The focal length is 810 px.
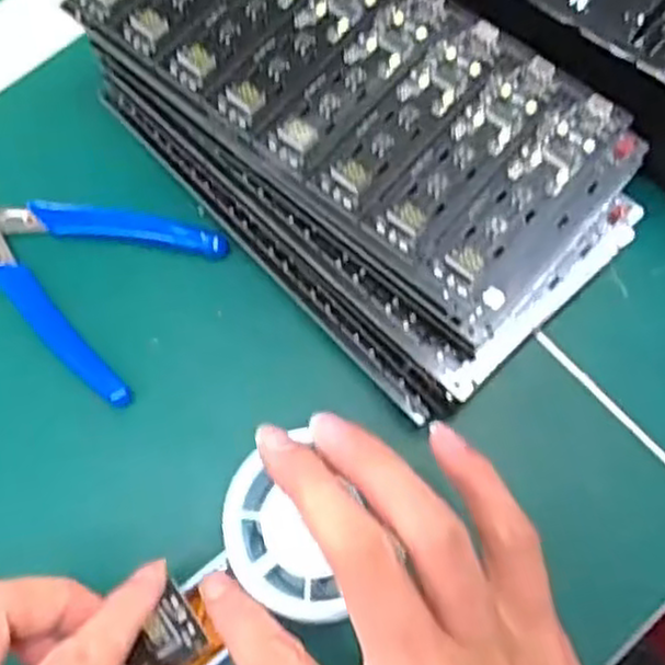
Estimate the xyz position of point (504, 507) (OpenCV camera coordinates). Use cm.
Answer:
(5.1, 5.2, 24.9)

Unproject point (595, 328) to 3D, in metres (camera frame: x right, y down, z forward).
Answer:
(0.108, -0.002, 0.343)

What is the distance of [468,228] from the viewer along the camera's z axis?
28.1 centimetres

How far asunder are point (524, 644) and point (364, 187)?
152 millimetres

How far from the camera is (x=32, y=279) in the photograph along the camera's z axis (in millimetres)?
331

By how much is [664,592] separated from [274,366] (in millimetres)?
168

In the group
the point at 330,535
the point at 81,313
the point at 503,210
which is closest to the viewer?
the point at 330,535

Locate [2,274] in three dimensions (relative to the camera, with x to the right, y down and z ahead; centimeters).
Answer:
(-13.9, -2.4, 33.0)

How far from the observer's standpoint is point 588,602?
0.31m

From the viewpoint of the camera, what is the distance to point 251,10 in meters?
0.31

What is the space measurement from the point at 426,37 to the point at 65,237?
17.0cm

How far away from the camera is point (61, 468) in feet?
1.05

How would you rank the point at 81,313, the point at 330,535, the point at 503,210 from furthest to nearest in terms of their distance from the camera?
the point at 81,313, the point at 503,210, the point at 330,535

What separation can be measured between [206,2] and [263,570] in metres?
0.21

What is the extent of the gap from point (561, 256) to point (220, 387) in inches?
5.57

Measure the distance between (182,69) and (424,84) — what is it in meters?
0.09

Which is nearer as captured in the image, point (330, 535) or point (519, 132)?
point (330, 535)

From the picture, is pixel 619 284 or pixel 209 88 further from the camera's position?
pixel 619 284

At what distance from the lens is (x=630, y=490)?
32.3 cm

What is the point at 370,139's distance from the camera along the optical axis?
29.0 centimetres

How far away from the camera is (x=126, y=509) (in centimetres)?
31.5

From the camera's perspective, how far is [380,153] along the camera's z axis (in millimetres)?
289

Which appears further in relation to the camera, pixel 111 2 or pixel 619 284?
pixel 619 284
